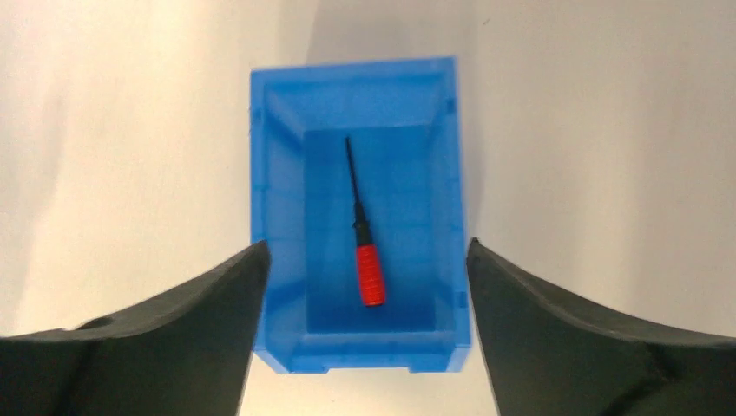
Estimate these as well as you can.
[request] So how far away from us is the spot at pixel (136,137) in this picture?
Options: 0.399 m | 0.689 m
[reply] 0.399 m
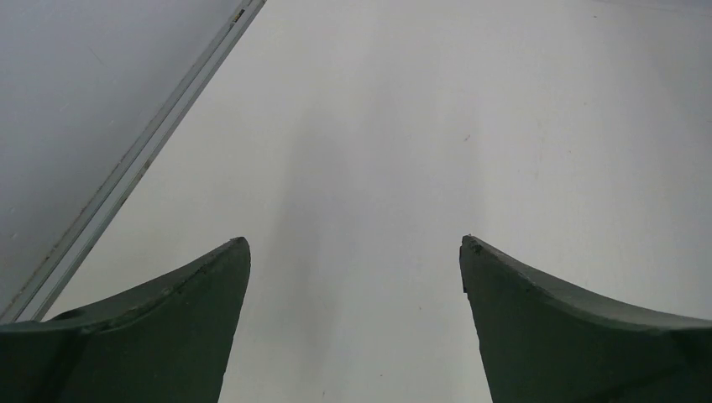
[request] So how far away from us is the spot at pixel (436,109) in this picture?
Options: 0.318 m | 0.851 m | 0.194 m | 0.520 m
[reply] 0.318 m
